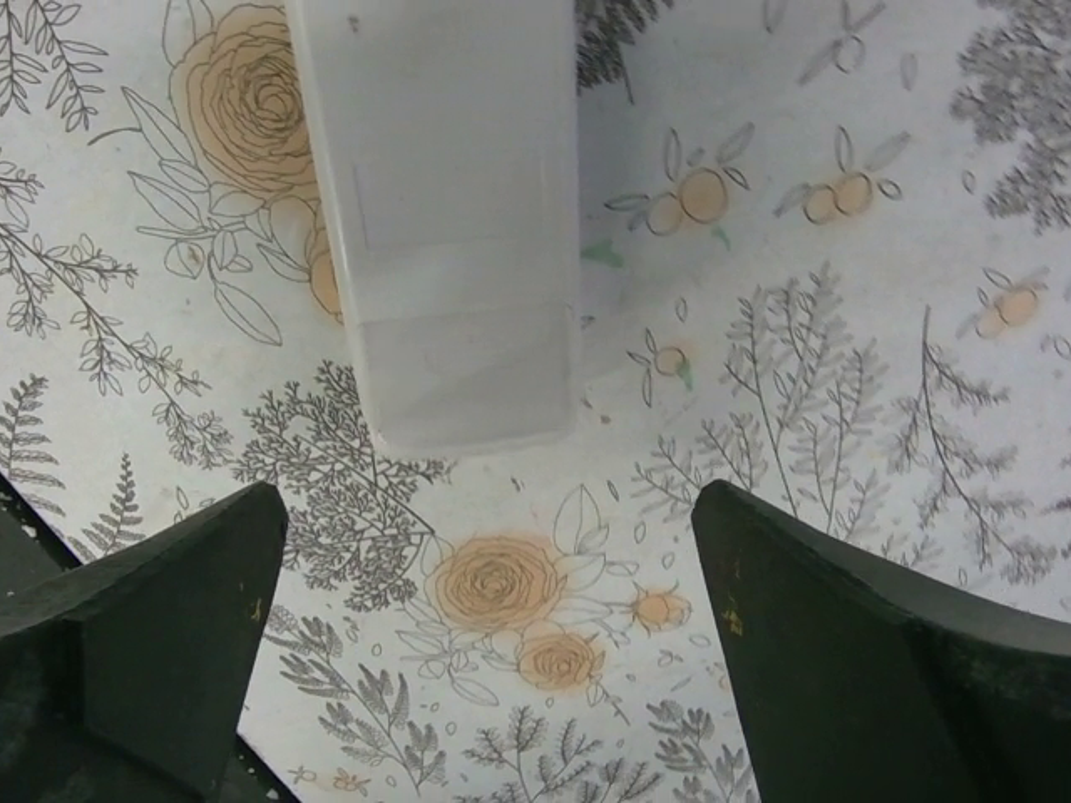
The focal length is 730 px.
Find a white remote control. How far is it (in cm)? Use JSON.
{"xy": [439, 76], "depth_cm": 13.7}
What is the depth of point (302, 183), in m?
0.163
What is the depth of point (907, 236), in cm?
17.8
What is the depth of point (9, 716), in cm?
6.6
